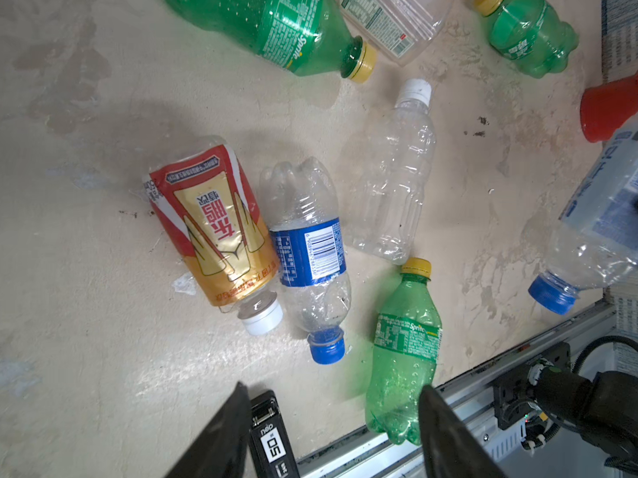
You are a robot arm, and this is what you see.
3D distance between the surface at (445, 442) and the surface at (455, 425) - 0.006m
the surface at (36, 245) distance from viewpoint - 0.194m
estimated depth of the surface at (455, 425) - 0.073m
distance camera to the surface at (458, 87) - 0.348m
